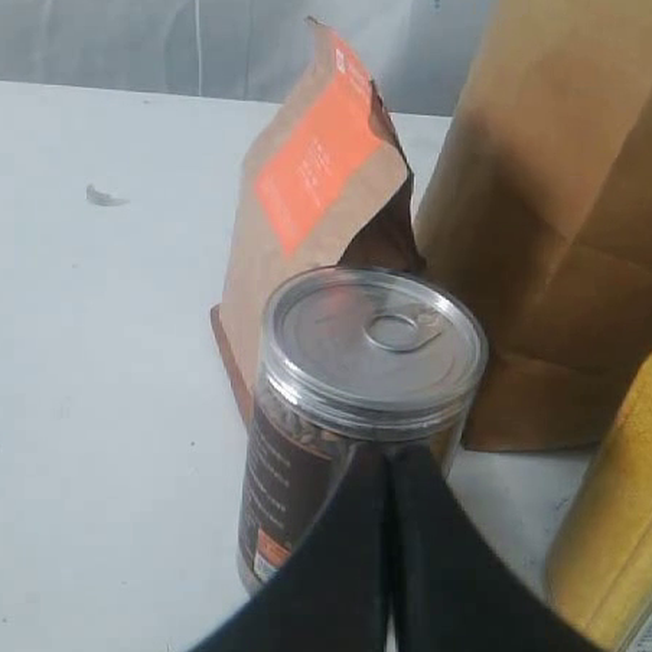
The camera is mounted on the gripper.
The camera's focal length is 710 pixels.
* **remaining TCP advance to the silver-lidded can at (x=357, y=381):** 8.7 cm
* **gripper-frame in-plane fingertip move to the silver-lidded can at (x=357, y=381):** left 0.9 cm; down 2.2 cm
